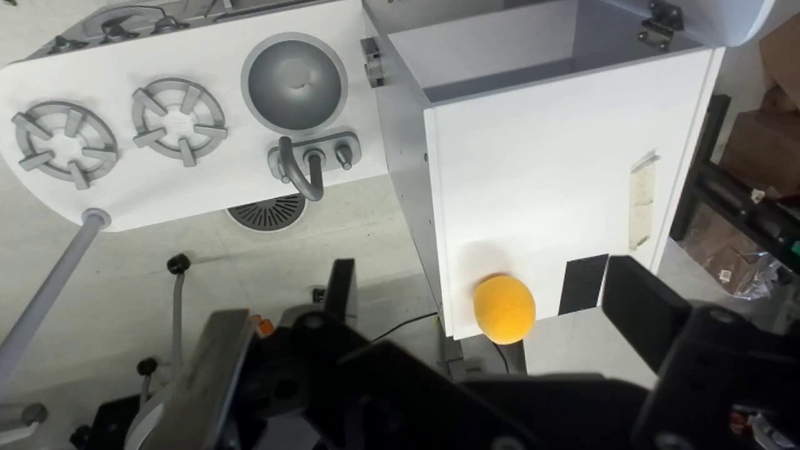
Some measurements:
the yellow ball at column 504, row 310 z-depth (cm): 45.7
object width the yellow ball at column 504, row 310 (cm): 6.3
